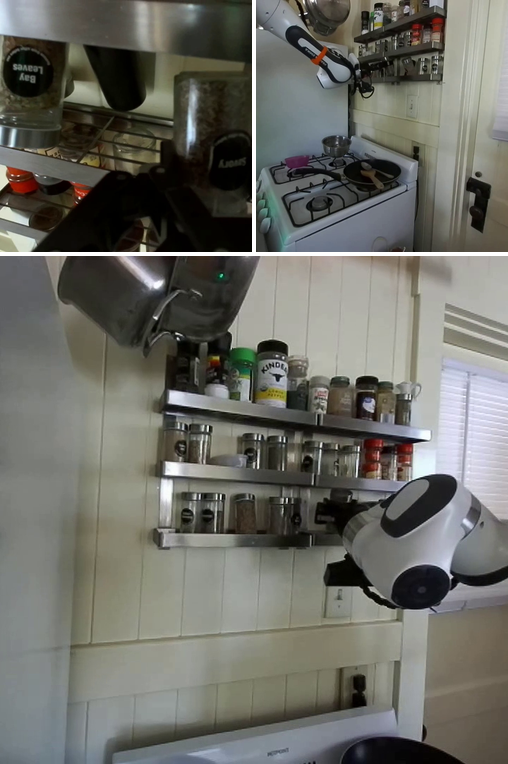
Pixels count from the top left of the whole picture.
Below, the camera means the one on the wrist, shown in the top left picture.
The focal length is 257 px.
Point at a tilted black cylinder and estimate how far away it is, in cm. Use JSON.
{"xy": [120, 80], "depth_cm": 20.1}
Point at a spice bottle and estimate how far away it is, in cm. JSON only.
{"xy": [204, 115], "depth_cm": 12.7}
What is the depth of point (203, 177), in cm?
13.7
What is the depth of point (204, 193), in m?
0.139
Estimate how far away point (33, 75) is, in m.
0.158
